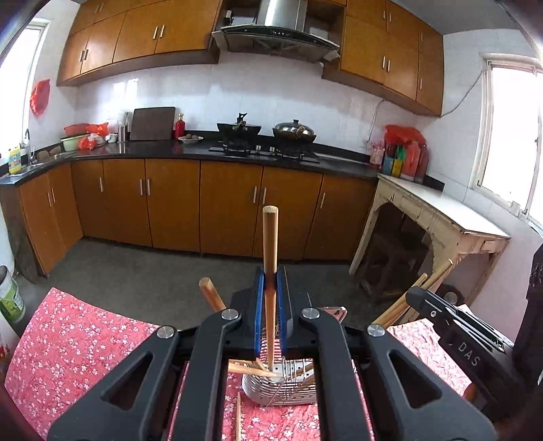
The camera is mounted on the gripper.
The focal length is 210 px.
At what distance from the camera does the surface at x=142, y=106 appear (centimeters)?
142.9 cm.
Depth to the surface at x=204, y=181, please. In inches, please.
48.5 in.
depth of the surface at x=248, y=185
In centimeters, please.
127.1 cm.
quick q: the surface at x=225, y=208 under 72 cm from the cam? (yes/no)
No.
